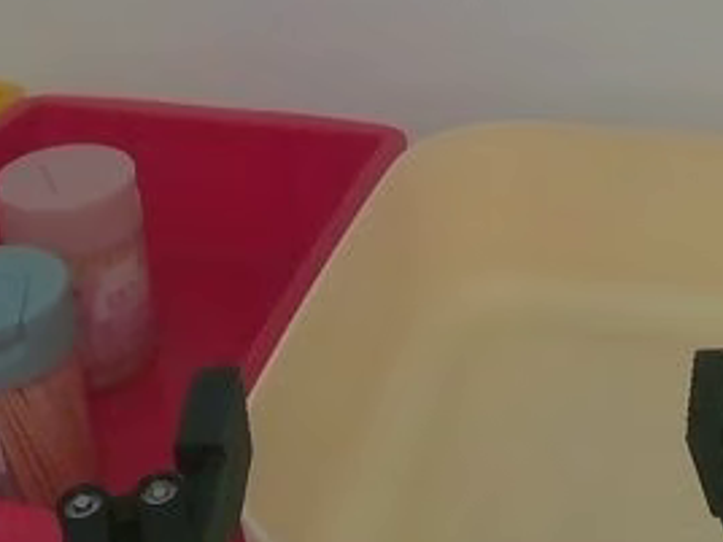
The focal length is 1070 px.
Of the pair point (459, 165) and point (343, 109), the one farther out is point (343, 109).
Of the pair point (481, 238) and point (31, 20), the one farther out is point (31, 20).
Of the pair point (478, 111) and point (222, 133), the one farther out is point (478, 111).
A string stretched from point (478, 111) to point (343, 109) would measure 73 mm.
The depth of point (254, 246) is 484 mm.
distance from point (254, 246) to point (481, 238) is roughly 105 mm
